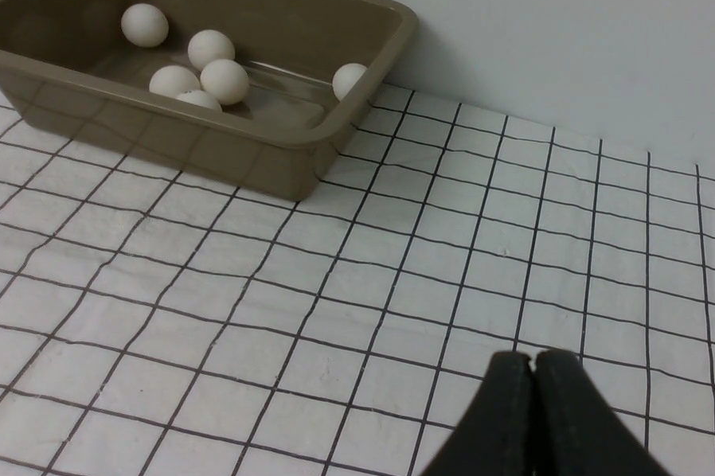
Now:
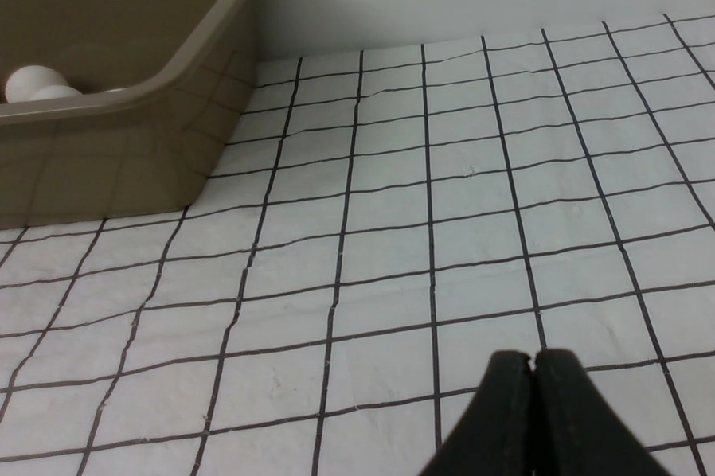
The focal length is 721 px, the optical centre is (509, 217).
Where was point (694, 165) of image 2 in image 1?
[658, 314]
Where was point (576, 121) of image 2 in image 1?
[592, 239]
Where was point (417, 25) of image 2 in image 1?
[509, 98]
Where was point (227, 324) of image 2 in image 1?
[305, 312]
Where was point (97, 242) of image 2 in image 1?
[229, 205]
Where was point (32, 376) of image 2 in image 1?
[171, 301]
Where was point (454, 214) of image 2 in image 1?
[479, 285]
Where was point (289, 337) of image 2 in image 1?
[343, 339]
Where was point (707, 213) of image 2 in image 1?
[648, 358]
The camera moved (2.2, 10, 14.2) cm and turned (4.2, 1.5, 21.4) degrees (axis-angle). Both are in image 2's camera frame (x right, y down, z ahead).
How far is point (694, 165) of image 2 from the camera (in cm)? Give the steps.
In image 1: (658, 314)
Lens distortion: small
Corrected for the turn = (658, 314) rotated by (-4.2, -1.5, -21.4) degrees = (675, 308)
Disparity in y = 308 - 165 = 143 px
Pixels from centre = 308 - 217 = 91 px
Depth = (focal length * move down - pixels from centre * move ahead) / disparity = (721 * 10 - 91 * 14.2) / 143 = (7210 - 1292.2) / 143 = 5917.8 / 143 = 41.4 cm
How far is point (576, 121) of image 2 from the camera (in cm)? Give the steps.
In image 1: (592, 239)
Lens distortion: small
Corrected for the turn = (592, 239) rotated by (-4.2, -1.5, -21.4) degrees = (586, 262)
Disparity in y = 262 - 121 = 141 px
Pixels from centre = 262 - 217 = 45 px
Depth = (focal length * move down - pixels from centre * move ahead) / disparity = (721 * 10 - 45 * 14.2) / 141 = (7210 - 639) / 141 = 6571 / 141 = 46.6 cm
